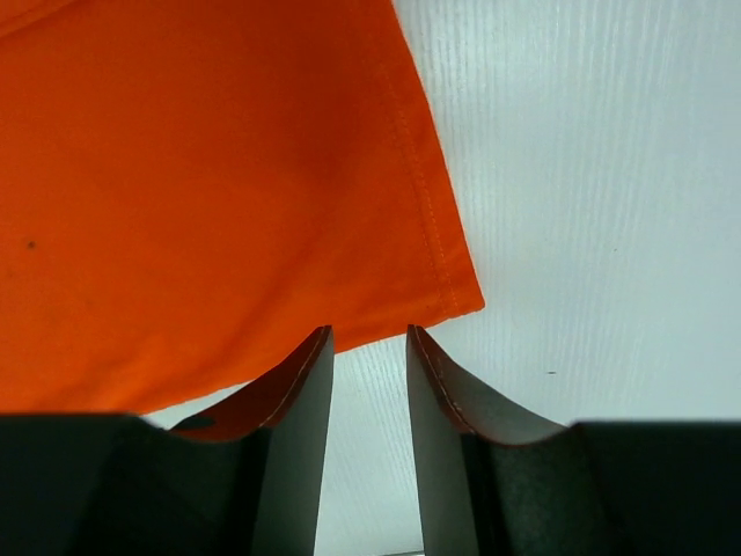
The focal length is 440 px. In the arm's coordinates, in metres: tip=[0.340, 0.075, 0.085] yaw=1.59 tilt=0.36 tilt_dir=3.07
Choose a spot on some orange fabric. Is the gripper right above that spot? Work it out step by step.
Orange fabric: pixel (225, 185)
Where the gripper would land: (364, 248)
Error right in the picture ≈ -0.060 m
Error up in the picture ≈ 0.033 m
Picture right, in the arm's axes = (cos(yaw), sin(yaw)) = (cos(1.59), sin(1.59)) = (-0.019, 1.000)
Picture up, in the arm's axes = (-sin(yaw), cos(yaw)) = (-1.000, -0.019)
Move = error right × picture right + error up × picture up = -0.060 × (-0.019, 1.000) + 0.033 × (-1.000, -0.019) = (-0.032, -0.061) m
Goal = tip + move = (0.340, 0.075) + (-0.032, -0.061) = (0.308, 0.014) m
Distance to move = √((-0.032)² + (-0.061)²) = 0.069 m
Lined up (within 0.02 m)? 0.069 ≥ 0.02, so no
